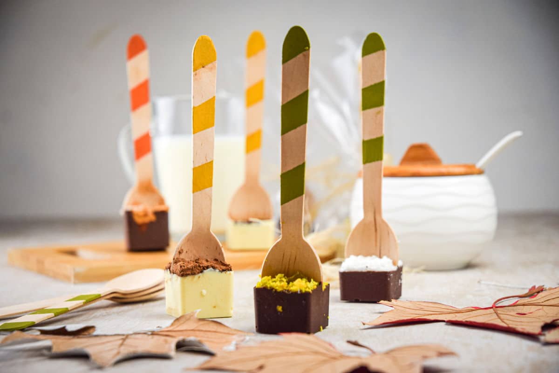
How far from the camera would you say the white chocolate block seen at (200, 293) is, in centimetres? Round it. Number only. -> 51
Is the white ceramic bowl seen at (436, 217) nearer than 40 cm to the camera or not? True or false? -> false
Which is nearer in depth, the dark chocolate block seen at (291, 310) or the glass of milk? -> dark chocolate block
